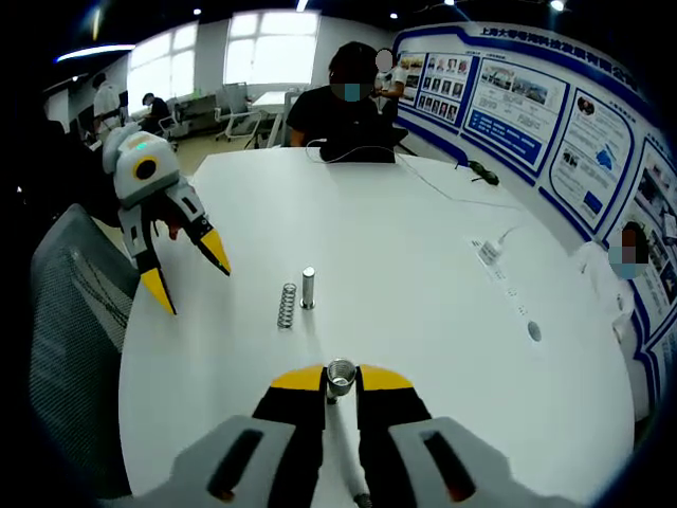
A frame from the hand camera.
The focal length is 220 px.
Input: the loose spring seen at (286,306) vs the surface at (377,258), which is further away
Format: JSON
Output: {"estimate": "surface at (377,258)"}
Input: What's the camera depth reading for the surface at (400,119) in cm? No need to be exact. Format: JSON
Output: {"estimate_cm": 326}
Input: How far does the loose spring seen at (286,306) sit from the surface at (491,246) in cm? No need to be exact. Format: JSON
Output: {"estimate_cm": 35}
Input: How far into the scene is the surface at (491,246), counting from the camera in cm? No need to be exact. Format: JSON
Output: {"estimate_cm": 34}
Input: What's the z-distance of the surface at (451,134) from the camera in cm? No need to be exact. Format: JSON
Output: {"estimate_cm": 229}
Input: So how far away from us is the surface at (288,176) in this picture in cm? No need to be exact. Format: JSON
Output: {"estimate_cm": 47}
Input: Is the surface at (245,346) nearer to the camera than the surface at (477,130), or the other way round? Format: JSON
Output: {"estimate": "surface at (245,346)"}
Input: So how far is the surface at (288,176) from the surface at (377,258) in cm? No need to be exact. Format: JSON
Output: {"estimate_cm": 30}
